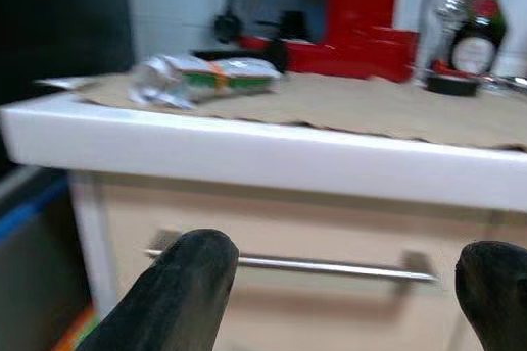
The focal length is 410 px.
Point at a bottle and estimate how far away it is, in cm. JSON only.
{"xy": [479, 38], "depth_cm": 65.4}
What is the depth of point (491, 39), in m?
0.658
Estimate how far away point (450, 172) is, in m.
0.265
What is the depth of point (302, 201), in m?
0.284
